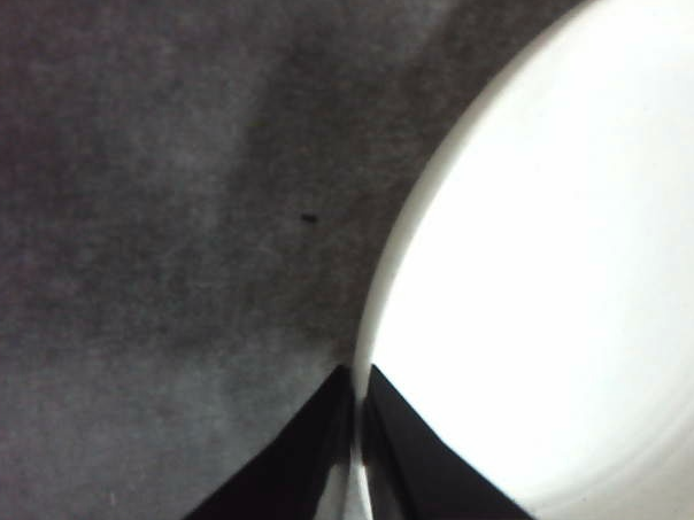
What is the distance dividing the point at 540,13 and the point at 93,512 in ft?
0.52

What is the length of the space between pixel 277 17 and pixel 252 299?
60 millimetres

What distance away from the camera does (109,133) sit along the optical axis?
9.6 cm

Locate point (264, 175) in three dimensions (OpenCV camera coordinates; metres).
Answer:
(-0.017, -0.018, 0.111)

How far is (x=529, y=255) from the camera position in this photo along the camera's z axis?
146mm

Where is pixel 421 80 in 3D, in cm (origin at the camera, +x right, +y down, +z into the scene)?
(1.7, -4.1, 11.8)

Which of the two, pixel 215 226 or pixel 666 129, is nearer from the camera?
pixel 215 226

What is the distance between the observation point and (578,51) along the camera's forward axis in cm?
12.1

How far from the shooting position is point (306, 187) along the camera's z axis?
11.7 cm

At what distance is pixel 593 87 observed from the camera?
12.9 cm

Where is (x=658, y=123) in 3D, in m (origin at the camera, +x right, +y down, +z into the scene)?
(0.086, -0.038, 0.143)

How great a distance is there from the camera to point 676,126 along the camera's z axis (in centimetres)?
14.7

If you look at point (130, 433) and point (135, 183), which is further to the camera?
point (130, 433)

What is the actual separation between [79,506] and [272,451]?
68mm

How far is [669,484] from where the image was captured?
20.5 cm

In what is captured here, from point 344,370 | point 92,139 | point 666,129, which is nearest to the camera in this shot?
point 92,139

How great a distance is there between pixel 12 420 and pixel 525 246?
128mm

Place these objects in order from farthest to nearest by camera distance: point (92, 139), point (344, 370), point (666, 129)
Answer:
1. point (666, 129)
2. point (344, 370)
3. point (92, 139)

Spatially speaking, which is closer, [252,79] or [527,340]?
[252,79]

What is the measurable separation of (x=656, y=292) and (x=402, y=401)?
13.0 cm

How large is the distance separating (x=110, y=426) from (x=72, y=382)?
0.01 m

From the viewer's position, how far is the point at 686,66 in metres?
0.14

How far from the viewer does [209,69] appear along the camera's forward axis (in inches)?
3.90
